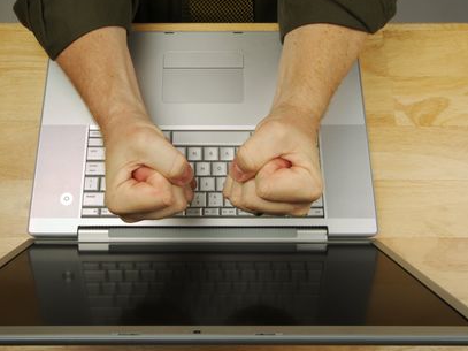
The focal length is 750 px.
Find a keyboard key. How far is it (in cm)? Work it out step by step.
Location: (209, 137)
Opposite edges: (173, 138), (250, 136)
Size in pixels = √((250 − 173)² + (138 − 136)²) = 77 px
True size ≈ 9.1 cm
Depth = focal length × true size ÷ size in pixels = 750 × 9.1 ÷ 77 = 88.6 cm
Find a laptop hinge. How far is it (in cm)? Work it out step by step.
Location: (200, 234)
Opposite edges: (78, 234), (327, 234)
Size in pixels = 327 − 78 = 249 px
True size ≈ 28.0 cm
Depth = focal length × true size ÷ size in pixels = 750 × 28.0 ÷ 249 = 84.3 cm
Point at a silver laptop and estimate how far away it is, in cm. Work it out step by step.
Location: (208, 136)
Opposite edges: (39, 146), (367, 143)
Size in pixels = √((367 − 39)² + (146 − 143)²) = 328 px
True size ≈ 38.9 cm
Depth = focal length × true size ÷ size in pixels = 750 × 38.9 ÷ 328 = 88.9 cm
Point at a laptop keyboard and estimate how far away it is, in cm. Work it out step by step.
Location: (201, 163)
Opposite edges: (86, 170), (321, 198)
Size in pixels = √((321 − 86)² + (198 − 170)²) = 237 px
True size ≈ 27.4 cm
Depth = focal length × true size ÷ size in pixels = 750 × 27.4 ÷ 237 = 86.7 cm
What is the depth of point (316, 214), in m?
0.84
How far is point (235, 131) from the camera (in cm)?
88.6
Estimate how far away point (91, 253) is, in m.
0.83
